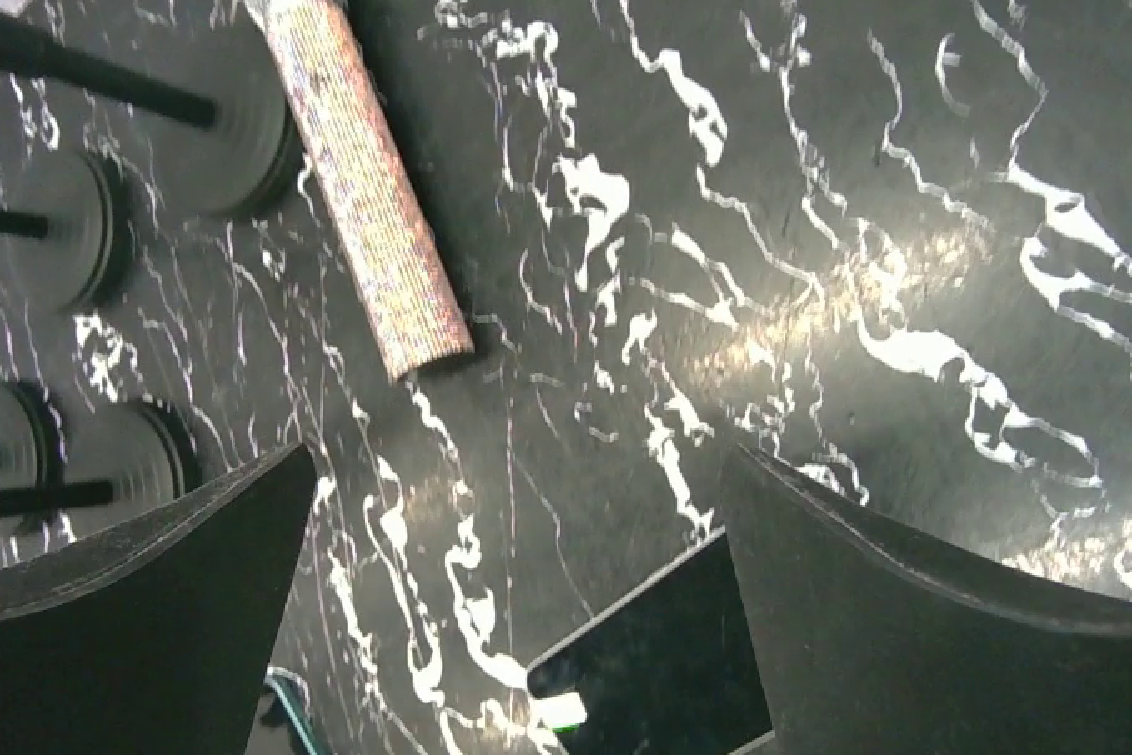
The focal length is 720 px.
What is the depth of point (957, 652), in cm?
7.1
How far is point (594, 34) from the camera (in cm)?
31.1
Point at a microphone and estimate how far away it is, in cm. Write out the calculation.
Location: (410, 309)
Edges: (316, 171), (394, 142)
Size in pixels = sqrt((394 - 316)^2 + (171 - 142)^2) = 83 px
Actual size: about 3.9 cm
Depth = focal length * actual size / size in pixels = 720 * 3.9 / 83 = 33.8 cm
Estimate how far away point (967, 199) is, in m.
0.248
